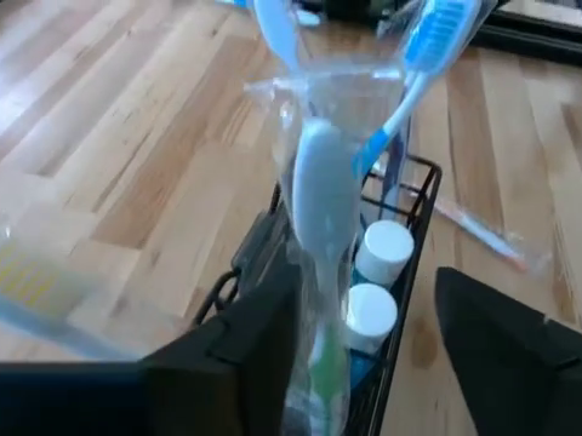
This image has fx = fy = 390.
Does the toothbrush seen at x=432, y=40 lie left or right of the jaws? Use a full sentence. For alignment with the toothbrush seen at x=432, y=40, the direction of travel is right.
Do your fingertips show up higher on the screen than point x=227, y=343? Yes.
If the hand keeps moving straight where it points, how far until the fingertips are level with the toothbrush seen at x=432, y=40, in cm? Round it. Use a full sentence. The axial distance from the jaws to the toothbrush seen at x=432, y=40 is 6 centimeters.
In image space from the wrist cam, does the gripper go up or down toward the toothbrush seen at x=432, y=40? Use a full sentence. To point straight at the toothbrush seen at x=432, y=40, the robot's hand shifts in its camera picture up.
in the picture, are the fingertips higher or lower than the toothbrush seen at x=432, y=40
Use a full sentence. In the picture, the fingertips appear lower than the toothbrush seen at x=432, y=40.
